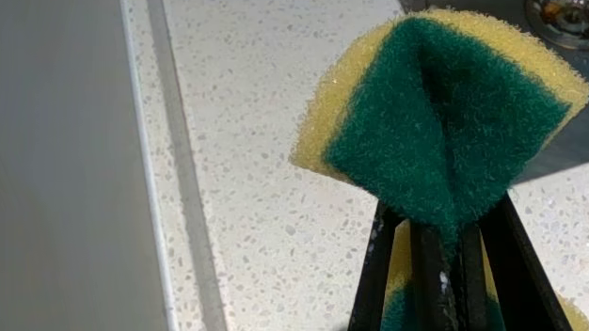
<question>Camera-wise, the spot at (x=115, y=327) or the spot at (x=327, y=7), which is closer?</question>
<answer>spot at (x=115, y=327)</answer>
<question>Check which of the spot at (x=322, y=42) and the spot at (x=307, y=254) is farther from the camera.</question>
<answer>spot at (x=322, y=42)</answer>
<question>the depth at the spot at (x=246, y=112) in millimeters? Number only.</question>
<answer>389</answer>
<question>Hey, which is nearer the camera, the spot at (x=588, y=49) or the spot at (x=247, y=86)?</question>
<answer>spot at (x=247, y=86)</answer>
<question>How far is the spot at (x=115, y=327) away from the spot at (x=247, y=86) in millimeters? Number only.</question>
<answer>209</answer>
